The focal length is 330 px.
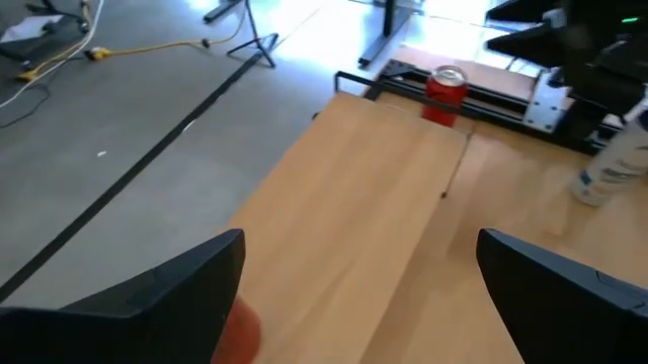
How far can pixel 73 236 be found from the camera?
1482mm

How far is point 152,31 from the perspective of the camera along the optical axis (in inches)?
96.86

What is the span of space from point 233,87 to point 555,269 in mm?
2150

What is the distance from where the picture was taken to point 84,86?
211.5 cm

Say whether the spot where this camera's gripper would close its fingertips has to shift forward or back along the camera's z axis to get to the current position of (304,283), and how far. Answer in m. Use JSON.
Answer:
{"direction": "forward", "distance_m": 0.220}

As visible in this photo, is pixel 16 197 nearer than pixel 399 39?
Yes

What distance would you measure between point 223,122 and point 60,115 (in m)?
1.037

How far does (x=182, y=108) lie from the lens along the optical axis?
193.9 centimetres

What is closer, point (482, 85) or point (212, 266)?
point (212, 266)

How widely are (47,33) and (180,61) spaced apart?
1.114 m

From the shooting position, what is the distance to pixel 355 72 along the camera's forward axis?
2.061m

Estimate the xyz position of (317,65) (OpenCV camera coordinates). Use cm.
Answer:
(-6.2, -78.1, 212.4)

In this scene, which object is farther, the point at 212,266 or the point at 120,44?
the point at 120,44

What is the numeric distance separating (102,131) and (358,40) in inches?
67.07

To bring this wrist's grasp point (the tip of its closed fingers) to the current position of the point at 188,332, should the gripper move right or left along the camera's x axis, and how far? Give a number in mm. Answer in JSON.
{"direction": "left", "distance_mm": 41}

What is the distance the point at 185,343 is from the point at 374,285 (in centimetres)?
27.0

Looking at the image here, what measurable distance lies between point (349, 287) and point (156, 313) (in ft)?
0.913

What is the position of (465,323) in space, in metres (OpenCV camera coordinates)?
(0.183, 0.183, 0.432)

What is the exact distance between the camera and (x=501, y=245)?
0.091 m

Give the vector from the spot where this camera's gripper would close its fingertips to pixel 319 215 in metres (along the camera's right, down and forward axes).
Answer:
(-0.019, 0.015, 0.264)

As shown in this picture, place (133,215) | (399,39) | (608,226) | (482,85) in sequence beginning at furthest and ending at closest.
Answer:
(399,39)
(133,215)
(482,85)
(608,226)

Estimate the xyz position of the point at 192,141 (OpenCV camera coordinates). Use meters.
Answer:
(-0.731, -0.243, 1.782)

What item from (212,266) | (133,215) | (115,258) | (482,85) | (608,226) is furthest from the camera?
(133,215)

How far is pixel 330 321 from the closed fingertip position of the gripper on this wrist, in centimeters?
22.5

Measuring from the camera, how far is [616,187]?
471 millimetres

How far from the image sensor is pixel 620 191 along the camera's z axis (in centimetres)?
52.9

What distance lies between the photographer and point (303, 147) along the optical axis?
43.3 centimetres
